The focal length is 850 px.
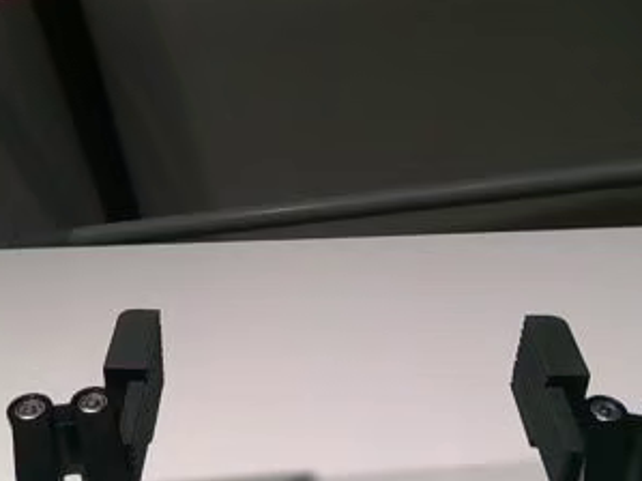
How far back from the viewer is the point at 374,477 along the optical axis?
342 mm

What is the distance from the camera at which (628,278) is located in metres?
0.445

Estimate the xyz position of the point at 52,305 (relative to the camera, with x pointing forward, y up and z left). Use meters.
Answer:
(0.501, -0.039, 0.161)

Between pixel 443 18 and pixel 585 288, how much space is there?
0.504 meters

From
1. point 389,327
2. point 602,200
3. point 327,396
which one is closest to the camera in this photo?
point 327,396

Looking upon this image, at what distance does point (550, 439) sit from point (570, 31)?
774 mm

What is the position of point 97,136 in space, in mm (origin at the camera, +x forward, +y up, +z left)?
(1071, 133, 286)

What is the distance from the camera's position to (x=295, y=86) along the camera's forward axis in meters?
0.953

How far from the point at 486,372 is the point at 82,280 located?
26.2 centimetres

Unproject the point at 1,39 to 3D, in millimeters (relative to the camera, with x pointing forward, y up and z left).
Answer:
(898, 217, 347)

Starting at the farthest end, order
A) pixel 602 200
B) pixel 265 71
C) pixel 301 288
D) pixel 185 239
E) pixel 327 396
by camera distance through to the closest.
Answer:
pixel 265 71 > pixel 185 239 > pixel 602 200 > pixel 301 288 > pixel 327 396

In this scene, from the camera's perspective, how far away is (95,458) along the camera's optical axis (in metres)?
0.145

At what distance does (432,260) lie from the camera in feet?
1.597

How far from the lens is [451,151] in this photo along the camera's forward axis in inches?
37.75

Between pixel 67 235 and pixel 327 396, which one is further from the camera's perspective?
pixel 67 235

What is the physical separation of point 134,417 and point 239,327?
298 mm

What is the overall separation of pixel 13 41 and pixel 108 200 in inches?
10.61

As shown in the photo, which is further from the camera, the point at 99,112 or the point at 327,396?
the point at 99,112

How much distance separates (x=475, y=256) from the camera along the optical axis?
1.593 feet

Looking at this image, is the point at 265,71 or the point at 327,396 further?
the point at 265,71

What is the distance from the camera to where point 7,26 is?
910mm

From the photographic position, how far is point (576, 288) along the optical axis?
44.3cm

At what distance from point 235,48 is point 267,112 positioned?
8.3 centimetres
